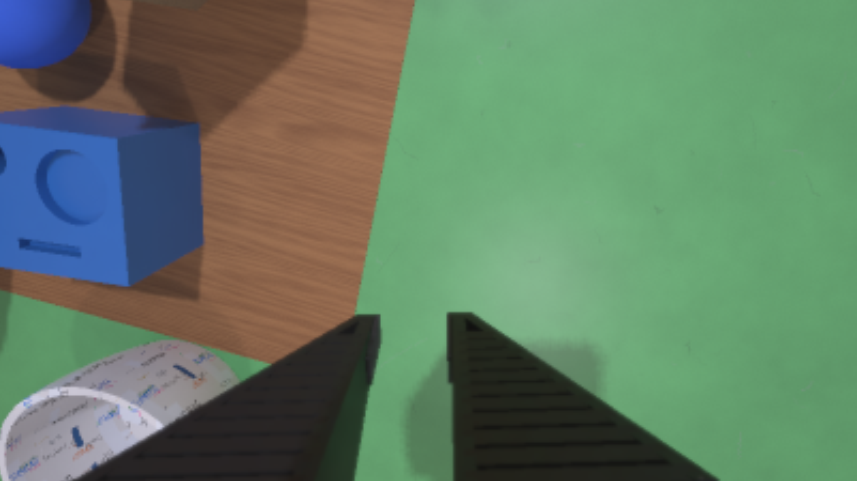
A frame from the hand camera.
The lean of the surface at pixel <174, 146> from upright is 0°.
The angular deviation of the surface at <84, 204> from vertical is 90°.
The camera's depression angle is 70°.
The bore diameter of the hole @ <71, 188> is 4 cm.
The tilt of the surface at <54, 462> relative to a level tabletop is 83°.
